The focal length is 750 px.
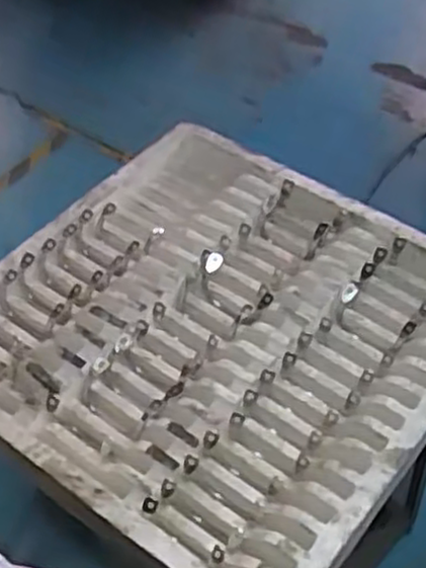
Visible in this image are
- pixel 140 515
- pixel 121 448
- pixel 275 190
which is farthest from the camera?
pixel 275 190

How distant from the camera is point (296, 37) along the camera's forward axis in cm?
258.2

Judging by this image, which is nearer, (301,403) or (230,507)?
(230,507)

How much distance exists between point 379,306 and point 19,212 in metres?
1.240

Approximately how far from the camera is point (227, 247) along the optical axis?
0.990 meters

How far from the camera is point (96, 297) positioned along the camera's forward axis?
954mm

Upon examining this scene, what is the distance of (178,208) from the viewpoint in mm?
1095

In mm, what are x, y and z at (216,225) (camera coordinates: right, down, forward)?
(4, -77, 1025)

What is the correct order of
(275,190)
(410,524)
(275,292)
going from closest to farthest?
1. (275,292)
2. (275,190)
3. (410,524)

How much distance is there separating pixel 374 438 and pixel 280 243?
34.5 centimetres

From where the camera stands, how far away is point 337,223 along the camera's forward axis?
3.421 feet

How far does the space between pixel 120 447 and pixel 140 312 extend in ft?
0.564

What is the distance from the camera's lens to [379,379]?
873mm

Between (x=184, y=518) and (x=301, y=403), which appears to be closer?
(x=184, y=518)

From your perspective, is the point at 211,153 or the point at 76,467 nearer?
the point at 76,467

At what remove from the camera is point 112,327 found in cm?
89.9

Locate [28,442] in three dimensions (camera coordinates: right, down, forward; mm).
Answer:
(-197, 171, 797)

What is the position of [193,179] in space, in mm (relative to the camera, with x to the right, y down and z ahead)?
(-28, -153, 1142)

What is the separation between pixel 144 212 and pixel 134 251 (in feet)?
0.333

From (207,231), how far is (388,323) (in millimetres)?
265

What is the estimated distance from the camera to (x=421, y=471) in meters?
1.390

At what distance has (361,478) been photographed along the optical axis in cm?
76.8

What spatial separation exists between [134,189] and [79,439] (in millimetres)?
408
